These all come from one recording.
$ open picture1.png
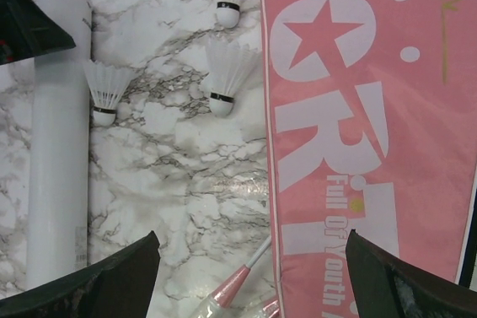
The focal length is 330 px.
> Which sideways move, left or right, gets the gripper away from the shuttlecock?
right
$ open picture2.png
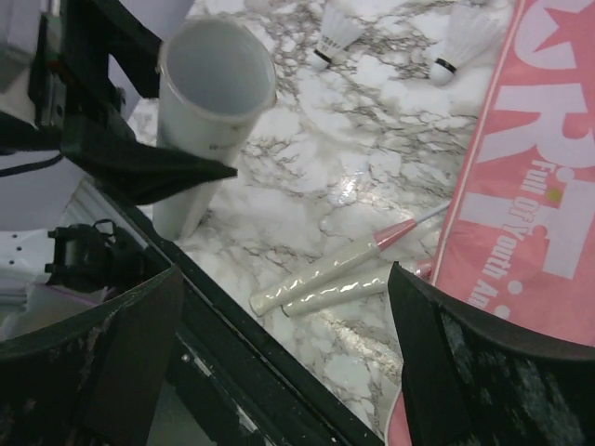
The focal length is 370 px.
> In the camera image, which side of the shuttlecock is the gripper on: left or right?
left
